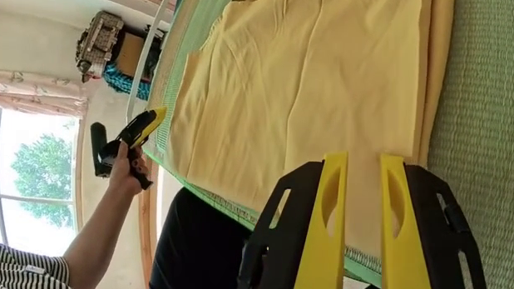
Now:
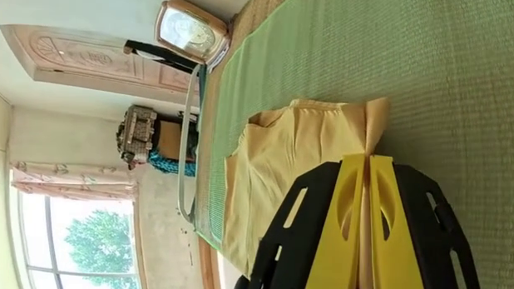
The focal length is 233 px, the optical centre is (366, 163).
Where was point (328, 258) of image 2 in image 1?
moved
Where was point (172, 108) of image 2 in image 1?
[140, 20]
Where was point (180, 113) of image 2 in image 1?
[146, 27]
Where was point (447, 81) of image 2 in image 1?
out of view
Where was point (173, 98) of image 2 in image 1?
[145, 8]
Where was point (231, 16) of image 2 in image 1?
out of view
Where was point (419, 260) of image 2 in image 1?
on the gripper
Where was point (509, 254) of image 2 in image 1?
out of view
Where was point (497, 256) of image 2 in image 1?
out of view
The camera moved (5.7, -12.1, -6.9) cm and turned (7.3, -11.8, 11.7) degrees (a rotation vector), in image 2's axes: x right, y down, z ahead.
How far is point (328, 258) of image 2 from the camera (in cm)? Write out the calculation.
In image 1: it moved, so can't triangulate
Depth ≈ 7.0 cm
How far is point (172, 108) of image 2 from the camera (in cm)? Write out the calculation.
In image 1: (140, 20)
Lens distortion: too large to triangulate
Depth ≈ 178.2 cm
